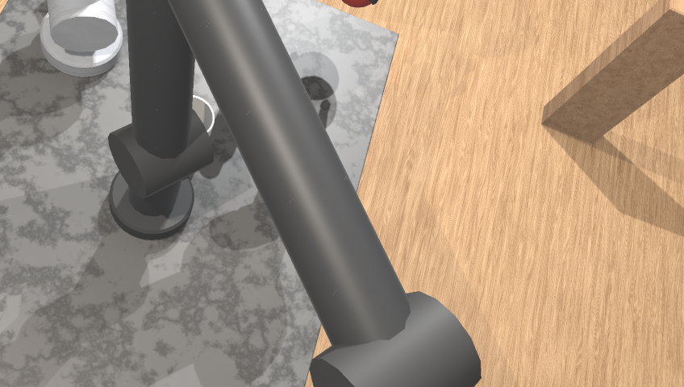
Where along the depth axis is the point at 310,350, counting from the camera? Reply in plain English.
The depth is 1142 mm.
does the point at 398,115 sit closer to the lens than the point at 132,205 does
No.
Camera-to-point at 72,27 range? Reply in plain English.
Its depth is about 1092 mm.
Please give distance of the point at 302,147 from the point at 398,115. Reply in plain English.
Looks like 1737 mm.
